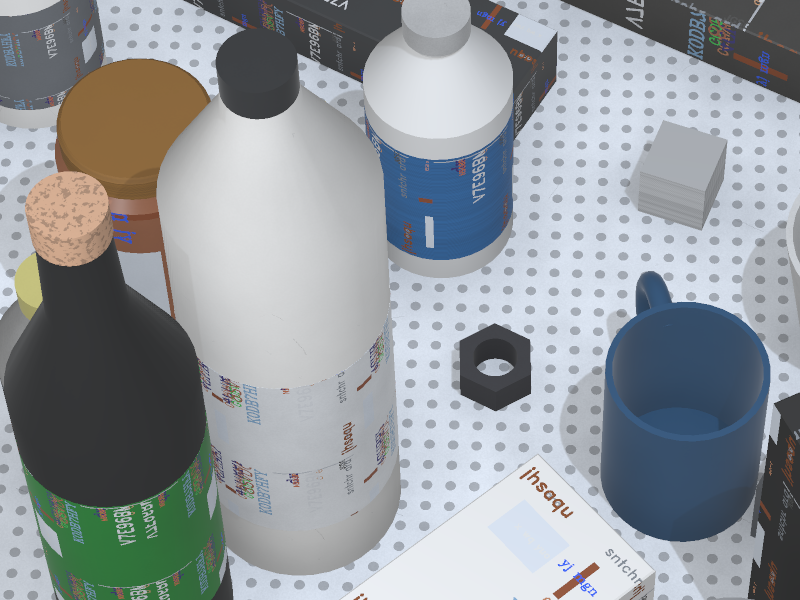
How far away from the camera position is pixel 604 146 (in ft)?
4.954

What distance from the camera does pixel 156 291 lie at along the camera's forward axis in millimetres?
1385

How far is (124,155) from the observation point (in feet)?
4.359

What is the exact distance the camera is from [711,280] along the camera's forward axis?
1.465m

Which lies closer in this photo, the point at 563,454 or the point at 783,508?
the point at 783,508

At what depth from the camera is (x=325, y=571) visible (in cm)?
138.5

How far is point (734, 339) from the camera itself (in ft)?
4.461

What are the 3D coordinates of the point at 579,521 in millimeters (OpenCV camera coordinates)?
(75, 93, 1316)

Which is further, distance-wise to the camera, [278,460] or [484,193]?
[484,193]

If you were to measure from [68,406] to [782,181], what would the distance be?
0.442 m

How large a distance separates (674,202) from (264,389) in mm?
292

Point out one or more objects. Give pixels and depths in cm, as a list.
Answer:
- bottle (111,419): 119.5 cm
- cube (682,175): 146.0 cm

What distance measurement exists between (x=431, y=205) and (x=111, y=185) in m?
0.167

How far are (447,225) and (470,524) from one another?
17.4 centimetres

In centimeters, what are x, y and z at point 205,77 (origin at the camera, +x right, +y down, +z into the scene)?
(-9.5, -10.9, 154.0)

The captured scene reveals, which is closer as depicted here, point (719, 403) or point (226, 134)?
point (226, 134)

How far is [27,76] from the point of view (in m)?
1.491

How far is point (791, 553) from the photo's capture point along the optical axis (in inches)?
49.77
